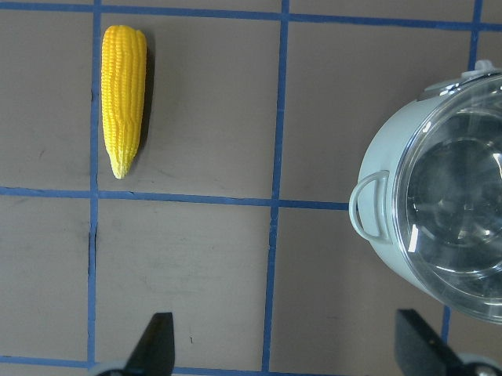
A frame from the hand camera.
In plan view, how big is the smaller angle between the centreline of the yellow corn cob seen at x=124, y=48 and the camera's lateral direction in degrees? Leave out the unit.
86
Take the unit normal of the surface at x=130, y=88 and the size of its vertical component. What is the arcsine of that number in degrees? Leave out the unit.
54
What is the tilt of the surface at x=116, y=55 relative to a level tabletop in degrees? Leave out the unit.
2
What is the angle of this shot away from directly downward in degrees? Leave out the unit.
5
